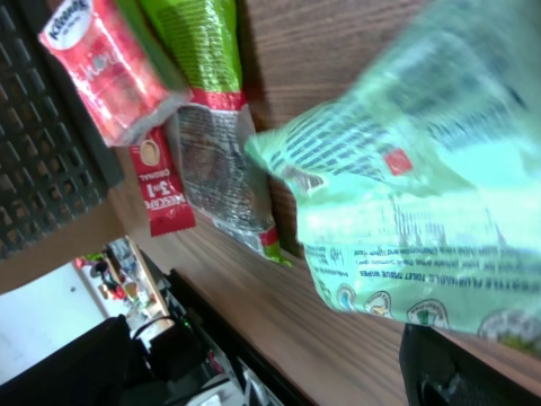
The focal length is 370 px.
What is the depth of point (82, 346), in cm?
7.4
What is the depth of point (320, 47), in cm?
12.2
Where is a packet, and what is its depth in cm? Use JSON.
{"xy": [131, 90], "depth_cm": 17.9}
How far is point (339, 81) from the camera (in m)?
0.122
